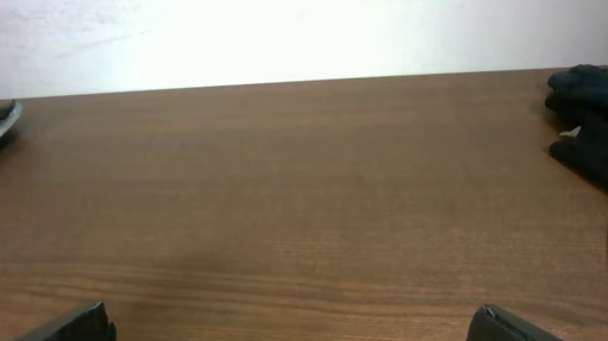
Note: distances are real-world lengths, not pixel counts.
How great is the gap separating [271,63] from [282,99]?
0.076m

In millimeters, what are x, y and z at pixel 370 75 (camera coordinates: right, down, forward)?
(102, -147, 606)

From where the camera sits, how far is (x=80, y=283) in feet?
1.033

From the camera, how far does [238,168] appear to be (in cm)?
43.4

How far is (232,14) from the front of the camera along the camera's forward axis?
567 mm

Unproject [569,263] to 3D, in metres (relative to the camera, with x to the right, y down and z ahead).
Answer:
(0.199, 0.070, 0.294)

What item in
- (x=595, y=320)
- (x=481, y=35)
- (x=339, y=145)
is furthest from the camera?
(x=481, y=35)

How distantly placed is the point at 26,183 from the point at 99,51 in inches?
10.47

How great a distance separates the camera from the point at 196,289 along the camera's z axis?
302 mm

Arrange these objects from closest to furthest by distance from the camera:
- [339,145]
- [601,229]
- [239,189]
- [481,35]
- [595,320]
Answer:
[595,320]
[601,229]
[239,189]
[339,145]
[481,35]

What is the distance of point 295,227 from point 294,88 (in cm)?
30.4

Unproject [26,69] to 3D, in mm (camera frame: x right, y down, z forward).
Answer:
(-474, -173, 641)

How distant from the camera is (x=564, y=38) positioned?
0.555 metres

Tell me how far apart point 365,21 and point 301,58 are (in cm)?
10.8

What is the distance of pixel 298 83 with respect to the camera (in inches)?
24.11

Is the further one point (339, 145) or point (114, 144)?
point (114, 144)

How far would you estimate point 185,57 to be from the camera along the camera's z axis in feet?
2.002

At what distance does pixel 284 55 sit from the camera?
1.961 ft

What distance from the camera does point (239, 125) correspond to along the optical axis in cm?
51.6

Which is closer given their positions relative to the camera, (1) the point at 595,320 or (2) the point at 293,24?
(1) the point at 595,320

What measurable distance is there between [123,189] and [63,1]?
1.161 feet

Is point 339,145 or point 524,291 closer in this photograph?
point 524,291

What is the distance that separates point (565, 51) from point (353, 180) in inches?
15.88
